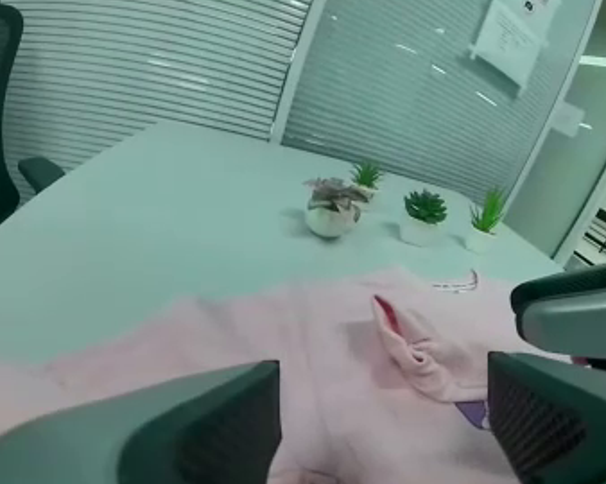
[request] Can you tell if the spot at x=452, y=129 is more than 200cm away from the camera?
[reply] No.
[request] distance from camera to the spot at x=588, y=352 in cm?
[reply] 7.3
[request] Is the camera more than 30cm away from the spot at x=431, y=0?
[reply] Yes.
